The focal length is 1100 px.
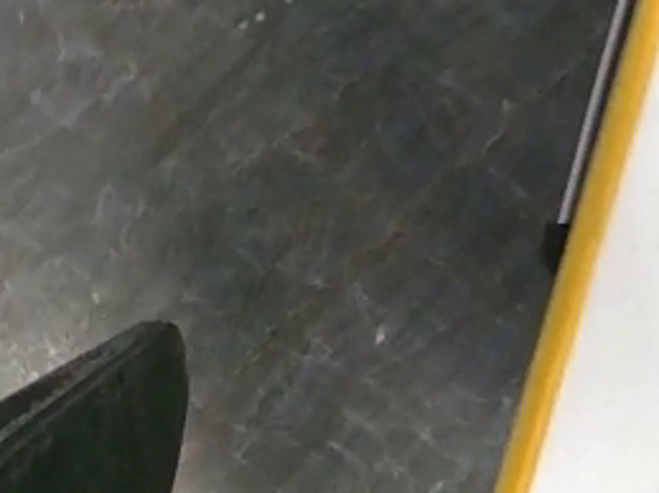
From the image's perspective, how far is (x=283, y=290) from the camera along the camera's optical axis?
432mm

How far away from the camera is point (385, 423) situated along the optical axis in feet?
1.43

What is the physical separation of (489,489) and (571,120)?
0.505ft

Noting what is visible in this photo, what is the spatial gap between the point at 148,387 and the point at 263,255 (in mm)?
292

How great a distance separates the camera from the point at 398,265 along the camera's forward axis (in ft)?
1.43

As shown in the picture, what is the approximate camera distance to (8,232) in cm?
41.9

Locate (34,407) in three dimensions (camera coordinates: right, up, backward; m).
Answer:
(-0.028, -0.016, -0.116)

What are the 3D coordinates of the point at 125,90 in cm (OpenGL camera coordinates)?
(-7.3, 5.8, -42.4)

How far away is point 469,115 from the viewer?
44.0cm

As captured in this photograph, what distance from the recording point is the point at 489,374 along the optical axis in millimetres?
442

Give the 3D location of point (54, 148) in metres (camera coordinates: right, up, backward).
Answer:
(-0.098, 0.036, -0.421)

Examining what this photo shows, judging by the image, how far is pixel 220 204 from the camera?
16.87 inches

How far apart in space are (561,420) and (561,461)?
0.01 metres

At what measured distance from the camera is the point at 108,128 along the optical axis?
1.389 feet

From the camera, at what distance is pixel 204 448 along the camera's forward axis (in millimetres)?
429

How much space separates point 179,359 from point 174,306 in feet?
0.91

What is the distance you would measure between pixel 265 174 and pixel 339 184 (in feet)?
0.09
